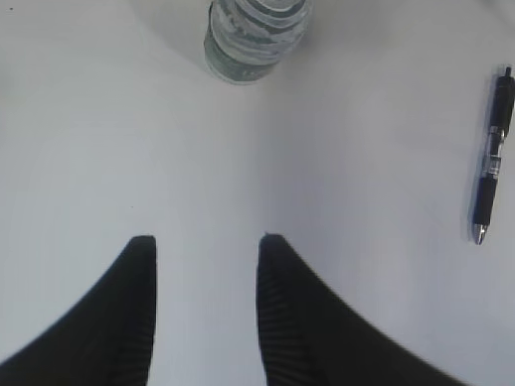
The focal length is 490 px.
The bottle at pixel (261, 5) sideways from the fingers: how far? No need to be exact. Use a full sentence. The horizontal offset in the image from the tool tip to the bottle at pixel (261, 5) is 3 centimetres right.
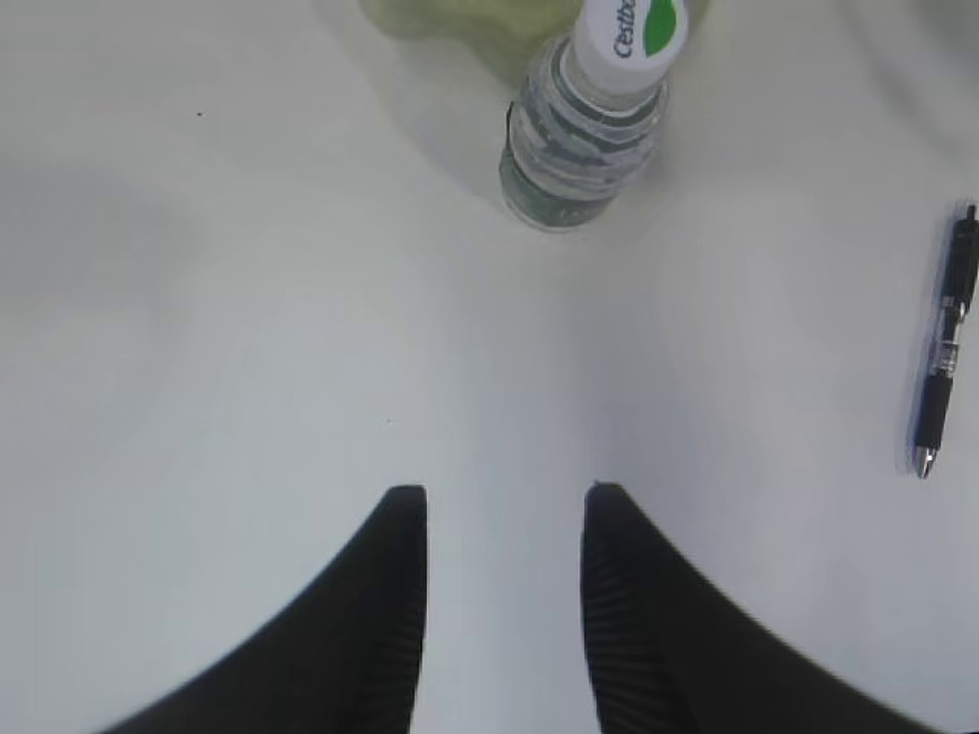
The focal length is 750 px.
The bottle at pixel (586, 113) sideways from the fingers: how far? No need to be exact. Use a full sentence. The horizontal offset in the image from the tool tip to the bottle at pixel (586, 113) is 3 centimetres right.
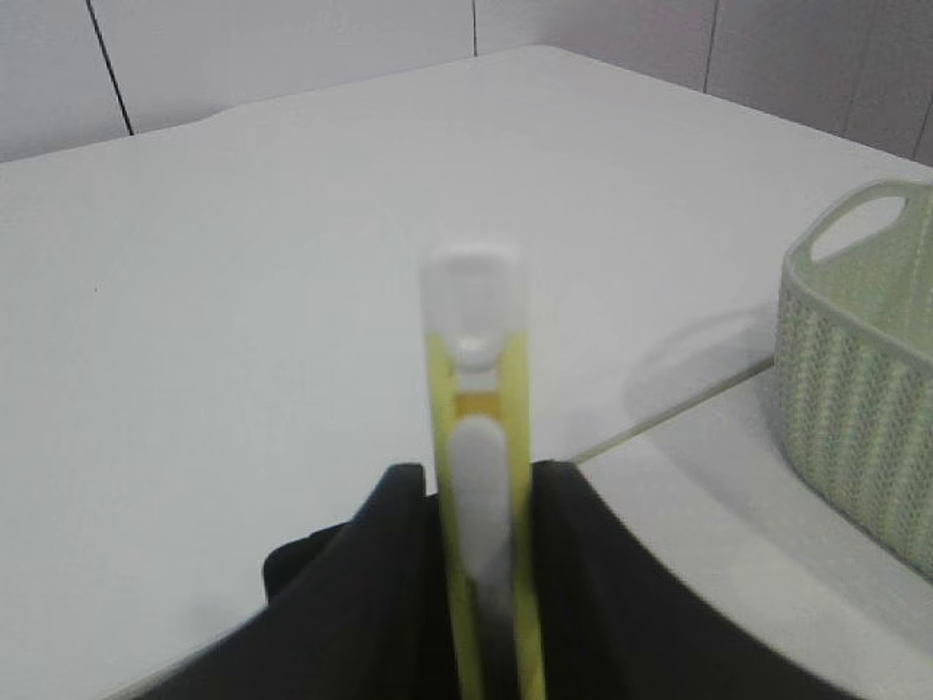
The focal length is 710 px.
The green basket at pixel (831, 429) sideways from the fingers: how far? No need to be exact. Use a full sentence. The horizontal offset in the image from the tool tip to the green basket at pixel (831, 429) is 13 centimetres right.
